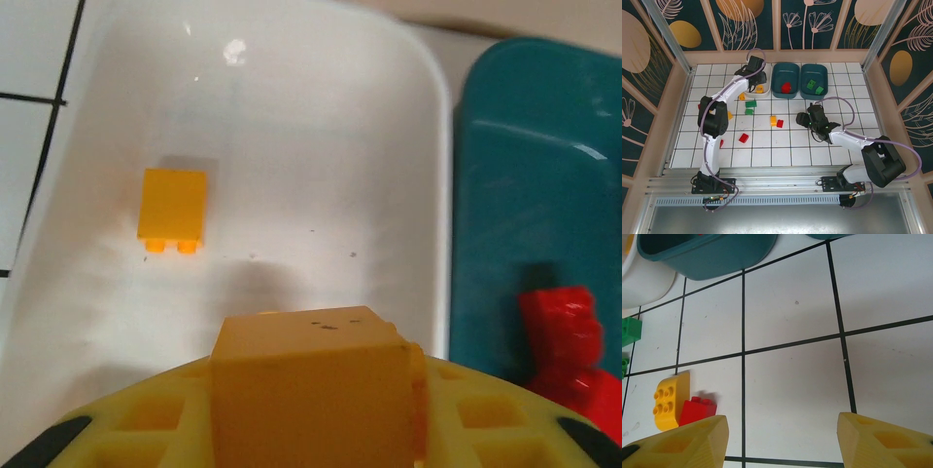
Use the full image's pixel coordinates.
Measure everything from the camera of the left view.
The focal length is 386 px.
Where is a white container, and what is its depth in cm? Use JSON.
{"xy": [321, 127], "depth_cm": 23.8}
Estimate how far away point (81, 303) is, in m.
0.17
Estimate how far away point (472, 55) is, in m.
0.27
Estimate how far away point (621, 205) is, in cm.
25.8
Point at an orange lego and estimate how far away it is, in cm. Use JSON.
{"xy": [311, 390], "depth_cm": 6.8}
